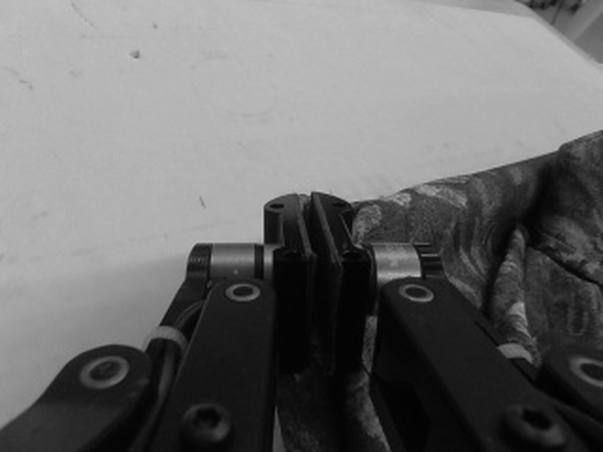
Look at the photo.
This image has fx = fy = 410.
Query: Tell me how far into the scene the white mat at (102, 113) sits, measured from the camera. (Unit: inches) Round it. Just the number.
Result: 7
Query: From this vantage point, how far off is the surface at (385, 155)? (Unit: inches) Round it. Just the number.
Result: 9
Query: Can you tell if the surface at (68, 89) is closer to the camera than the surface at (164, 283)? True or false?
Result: False.
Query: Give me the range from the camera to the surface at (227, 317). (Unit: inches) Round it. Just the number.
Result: 3
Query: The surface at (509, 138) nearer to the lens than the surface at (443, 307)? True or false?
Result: False.
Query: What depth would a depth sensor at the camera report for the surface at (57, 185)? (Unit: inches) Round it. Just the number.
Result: 6
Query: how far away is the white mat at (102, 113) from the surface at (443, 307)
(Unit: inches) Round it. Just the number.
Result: 7
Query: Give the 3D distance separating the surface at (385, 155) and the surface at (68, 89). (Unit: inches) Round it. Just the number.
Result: 7
